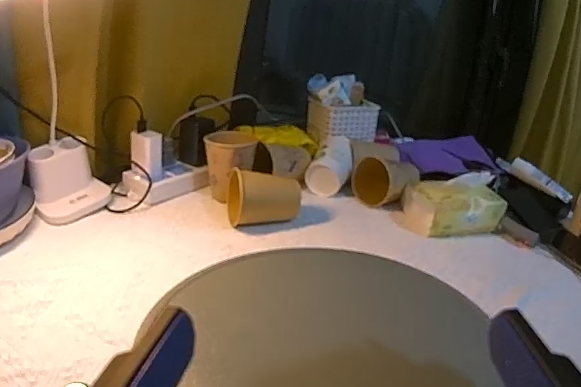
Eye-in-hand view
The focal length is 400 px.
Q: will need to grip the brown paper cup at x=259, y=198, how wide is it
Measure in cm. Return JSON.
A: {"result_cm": 5.8}
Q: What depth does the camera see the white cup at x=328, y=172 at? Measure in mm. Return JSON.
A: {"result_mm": 571}
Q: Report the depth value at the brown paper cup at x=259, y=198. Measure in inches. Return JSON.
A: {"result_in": 18.0}
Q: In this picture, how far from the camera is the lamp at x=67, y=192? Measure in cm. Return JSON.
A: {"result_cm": 43.3}
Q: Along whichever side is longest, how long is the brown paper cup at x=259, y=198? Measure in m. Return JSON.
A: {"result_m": 0.090}
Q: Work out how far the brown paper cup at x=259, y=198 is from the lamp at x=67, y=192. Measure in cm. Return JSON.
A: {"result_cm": 26.1}
